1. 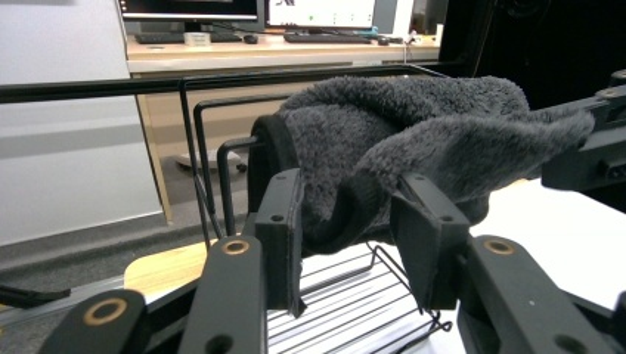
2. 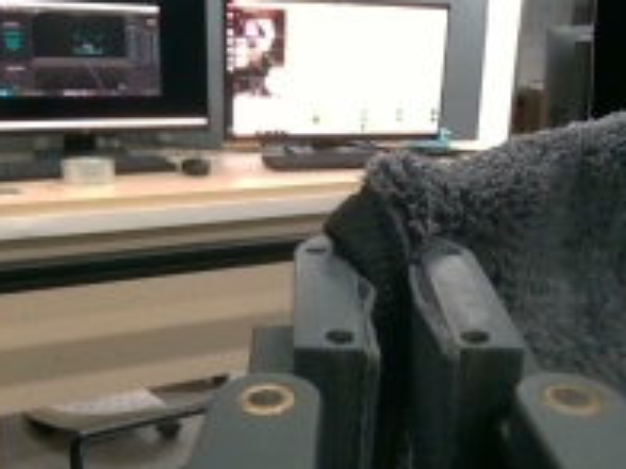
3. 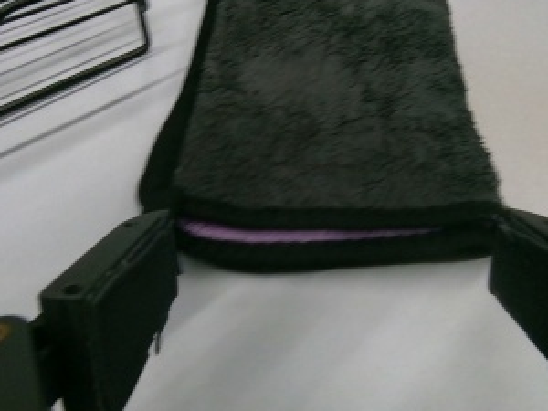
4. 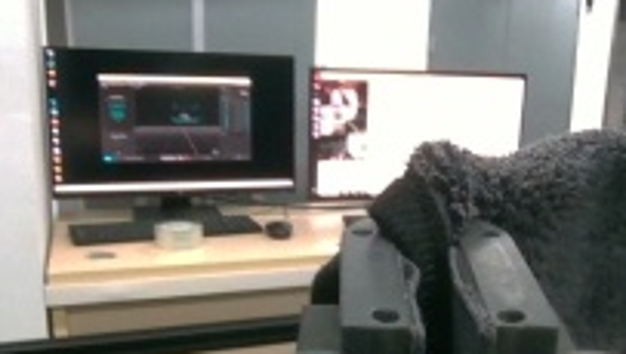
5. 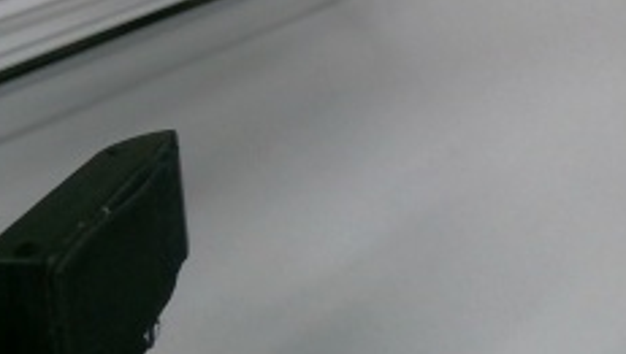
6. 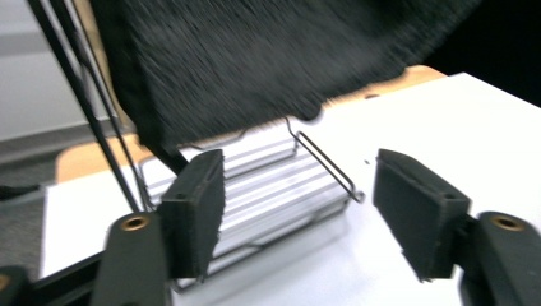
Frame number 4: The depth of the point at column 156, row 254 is 1.41m.
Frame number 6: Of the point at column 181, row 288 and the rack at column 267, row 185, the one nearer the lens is the point at column 181, row 288.
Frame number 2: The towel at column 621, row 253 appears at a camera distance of 0.14m.
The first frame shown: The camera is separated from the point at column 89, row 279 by 1.18m.
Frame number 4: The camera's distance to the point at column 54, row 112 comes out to 1.63m.
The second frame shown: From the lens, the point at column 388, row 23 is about 1.84m away.
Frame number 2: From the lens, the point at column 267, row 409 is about 0.07m away.
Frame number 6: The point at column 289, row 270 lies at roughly 0.27m from the camera.
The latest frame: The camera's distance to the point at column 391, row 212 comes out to 0.09m.
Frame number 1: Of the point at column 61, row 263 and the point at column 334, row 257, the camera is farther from the point at column 61, row 263.
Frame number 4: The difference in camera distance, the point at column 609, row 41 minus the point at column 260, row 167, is 3.85m.
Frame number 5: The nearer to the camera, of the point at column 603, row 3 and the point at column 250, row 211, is the point at column 250, row 211.
